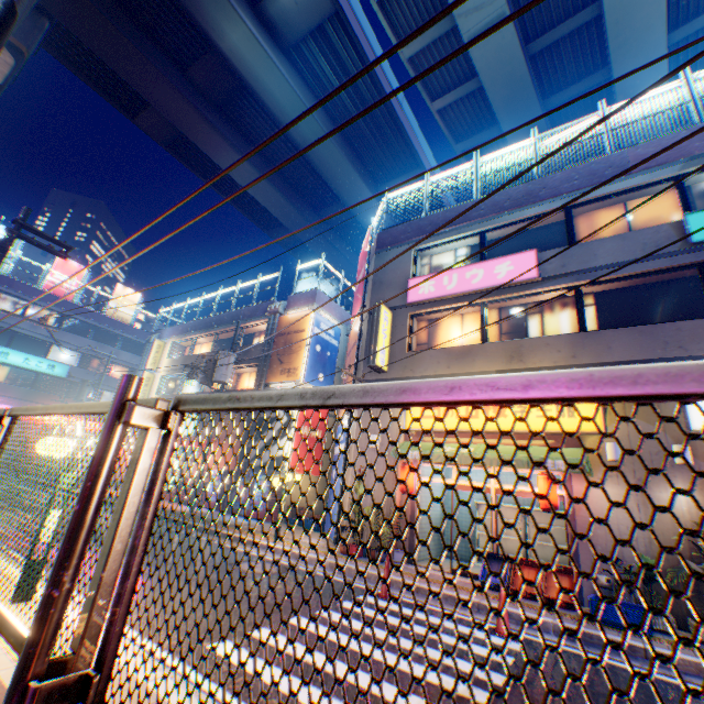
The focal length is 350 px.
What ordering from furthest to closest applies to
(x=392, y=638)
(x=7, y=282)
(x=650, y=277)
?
(x=7, y=282) → (x=650, y=277) → (x=392, y=638)

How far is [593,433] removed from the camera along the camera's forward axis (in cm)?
912

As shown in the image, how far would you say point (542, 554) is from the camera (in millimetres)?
11219

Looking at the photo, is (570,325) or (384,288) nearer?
(570,325)

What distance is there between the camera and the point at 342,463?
13.1 m

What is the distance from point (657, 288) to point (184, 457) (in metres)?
24.8

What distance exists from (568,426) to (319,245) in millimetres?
30683

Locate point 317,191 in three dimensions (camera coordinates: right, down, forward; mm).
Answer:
(-3079, -14223, 31281)

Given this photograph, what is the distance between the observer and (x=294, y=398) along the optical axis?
121cm

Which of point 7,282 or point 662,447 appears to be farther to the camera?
point 7,282

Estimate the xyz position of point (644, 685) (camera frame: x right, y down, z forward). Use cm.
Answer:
(418, 478, 504)

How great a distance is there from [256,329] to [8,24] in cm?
1796

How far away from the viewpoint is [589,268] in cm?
1048

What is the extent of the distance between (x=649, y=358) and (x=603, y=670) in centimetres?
1092

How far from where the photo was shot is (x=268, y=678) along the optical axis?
409cm

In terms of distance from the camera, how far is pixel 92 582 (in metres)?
1.47

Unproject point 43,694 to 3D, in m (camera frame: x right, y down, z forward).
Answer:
(-1.00, 1.12, 1.15)

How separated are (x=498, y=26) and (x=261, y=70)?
2456cm

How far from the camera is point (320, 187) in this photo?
3061 centimetres

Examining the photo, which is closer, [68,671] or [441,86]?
[68,671]

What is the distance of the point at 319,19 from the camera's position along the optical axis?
19422mm

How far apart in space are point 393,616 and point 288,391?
23.9 ft

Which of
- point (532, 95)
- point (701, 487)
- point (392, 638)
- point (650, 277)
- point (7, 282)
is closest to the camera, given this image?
point (392, 638)
